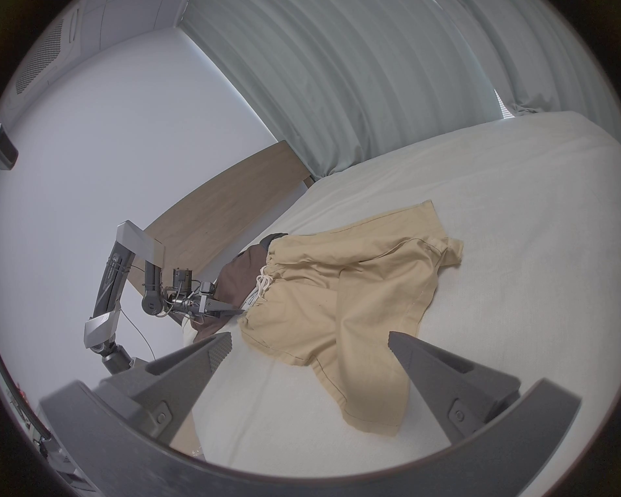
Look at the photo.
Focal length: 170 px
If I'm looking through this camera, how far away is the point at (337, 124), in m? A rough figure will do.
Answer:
1.01 metres
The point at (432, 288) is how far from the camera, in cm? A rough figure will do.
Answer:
17 centimetres
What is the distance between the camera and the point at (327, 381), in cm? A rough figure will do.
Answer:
18 centimetres
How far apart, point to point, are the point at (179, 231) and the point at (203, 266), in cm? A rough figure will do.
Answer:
24 centimetres
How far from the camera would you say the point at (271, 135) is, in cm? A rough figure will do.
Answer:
132 centimetres
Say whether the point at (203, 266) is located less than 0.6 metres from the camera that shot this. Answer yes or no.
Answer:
no
